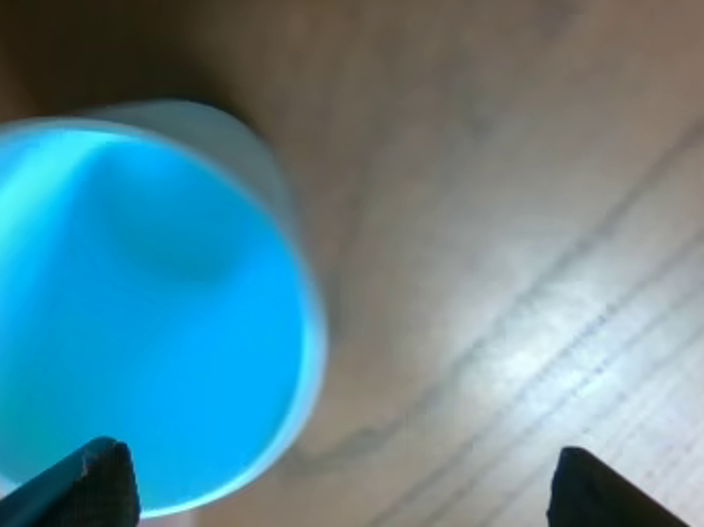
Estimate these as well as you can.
Would a 1 in advance of the TCP along its approach vector fall short of the blue cup? Answer yes or no. yes
is the blue cup more right than the gripper fingers
Answer yes or no. no
